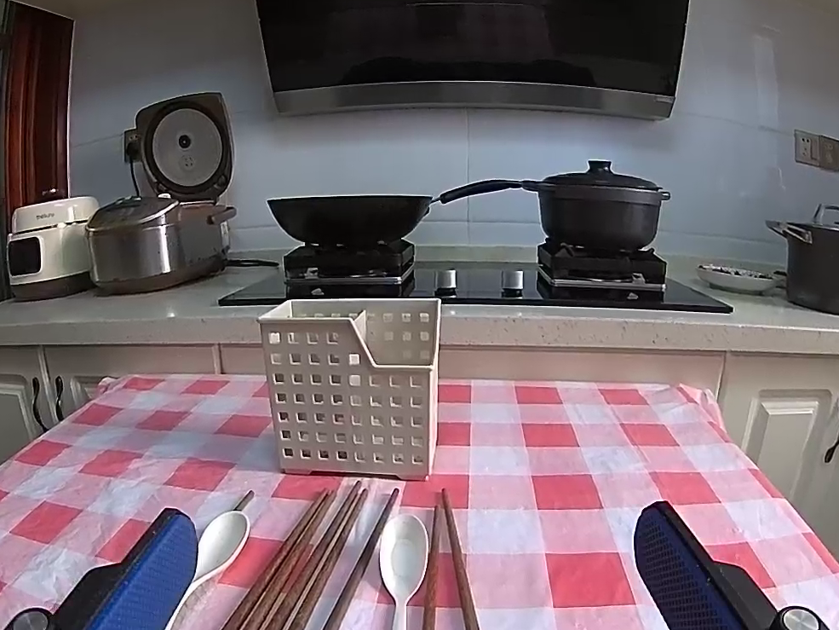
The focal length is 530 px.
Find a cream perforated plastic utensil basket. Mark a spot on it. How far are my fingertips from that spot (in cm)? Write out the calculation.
Where the fingertips would meet: pixel (421, 510), depth ≈ 12.9 cm
Cream perforated plastic utensil basket: pixel (350, 365), depth ≈ 43.3 cm
Ahead = object depth - fingertip depth = 43.3 - 12.9 = 30.4 cm
Right of the fingertips ≈ -5.6 cm
Down from the fingertips ≈ -3.6 cm
Straight-line distance = sqrt(ahead^2 + right^2 + down^2) = sqrt(30.4^2 + (-5.6)^2 + (-3.6)^2) = 31.1 cm
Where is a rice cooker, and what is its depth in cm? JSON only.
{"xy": [47, 241], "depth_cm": 93.9}
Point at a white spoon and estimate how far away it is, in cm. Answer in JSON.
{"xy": [402, 538], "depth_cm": 35.9}
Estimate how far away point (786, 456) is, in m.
0.71
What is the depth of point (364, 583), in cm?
33.3
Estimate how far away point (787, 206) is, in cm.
111.0
